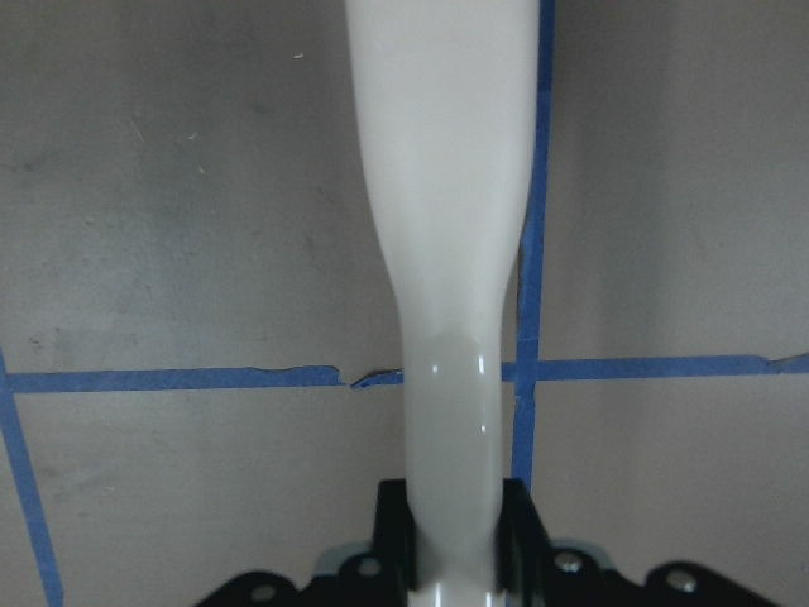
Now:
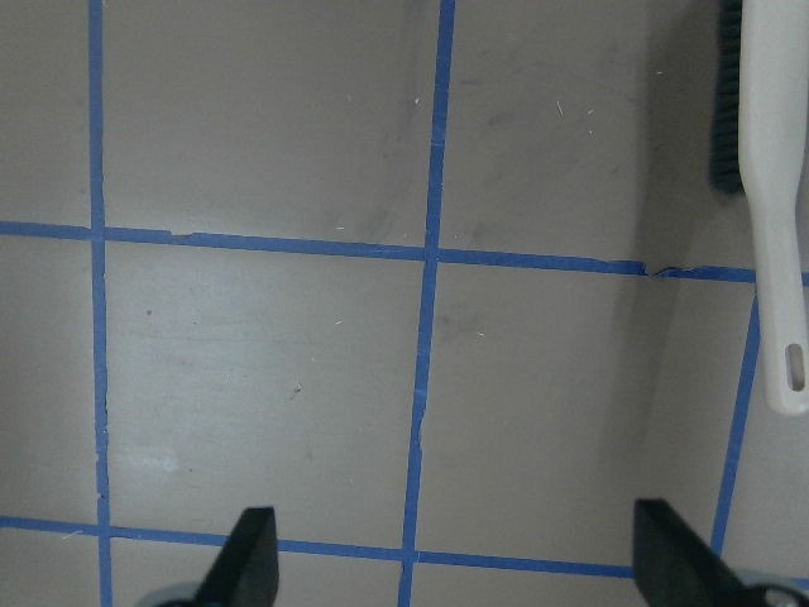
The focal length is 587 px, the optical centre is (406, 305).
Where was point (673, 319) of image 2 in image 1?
[397, 443]
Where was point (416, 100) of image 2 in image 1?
out of view
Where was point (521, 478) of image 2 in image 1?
out of view
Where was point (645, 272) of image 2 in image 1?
[340, 381]
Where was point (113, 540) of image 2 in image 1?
out of view
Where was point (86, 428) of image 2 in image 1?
out of view
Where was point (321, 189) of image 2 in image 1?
out of view
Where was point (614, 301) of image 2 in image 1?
[302, 426]
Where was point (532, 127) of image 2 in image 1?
[100, 169]
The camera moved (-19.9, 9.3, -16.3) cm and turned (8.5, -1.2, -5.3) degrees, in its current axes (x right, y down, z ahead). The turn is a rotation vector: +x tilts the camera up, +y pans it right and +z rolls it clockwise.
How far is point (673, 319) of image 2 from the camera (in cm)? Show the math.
Same point in image 1: (397, 443)
Lens distortion: small
With the camera's turn undone = (397, 443) rotated by (-8.5, 1.2, 5.3) degrees = (392, 538)
Parallax in x = 392 - 673 = -281 px
Pixels from centre = 392 - 406 = -14 px
Depth = (focal length × move right - pixels from centre × move ahead) / parallax = (587 × (-19.9) - (-14) × (-16.3)) / (-281) = (-11681.3 - 228.2) / (-281) = -11909.5 / (-281) = 42.4 cm
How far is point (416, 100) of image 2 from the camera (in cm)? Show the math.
Same point in image 1: out of view, so can't triangulate
Depth by eye ≈ 40.3 cm
